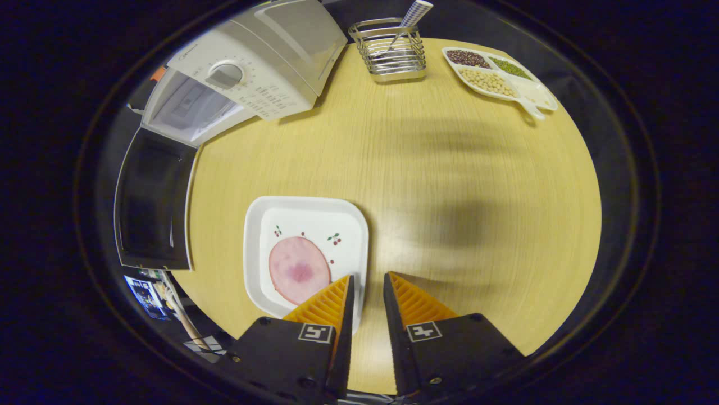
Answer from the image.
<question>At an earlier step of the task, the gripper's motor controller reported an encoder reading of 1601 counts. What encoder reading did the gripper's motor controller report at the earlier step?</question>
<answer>The reported encoder reading was 1601 counts.</answer>
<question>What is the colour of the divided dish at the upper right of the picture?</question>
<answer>The divided dish is white.</answer>
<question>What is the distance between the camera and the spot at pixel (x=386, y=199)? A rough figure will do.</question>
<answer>6 inches.</answer>
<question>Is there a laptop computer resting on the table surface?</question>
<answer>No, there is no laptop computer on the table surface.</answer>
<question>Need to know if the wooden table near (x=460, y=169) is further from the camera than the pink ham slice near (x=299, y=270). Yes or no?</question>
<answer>No.</answer>
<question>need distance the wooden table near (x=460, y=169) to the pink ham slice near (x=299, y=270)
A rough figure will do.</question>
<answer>8 inches.</answer>
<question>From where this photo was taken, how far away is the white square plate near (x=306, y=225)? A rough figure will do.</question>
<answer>7 inches.</answer>
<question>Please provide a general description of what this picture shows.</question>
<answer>The picture shows a wrist-level view of a gripper above a light wooden table that holds a microwave with its door open, a tray bearing a round pink slice, a metal wire basket and a divided dish of beans or grains.</answer>
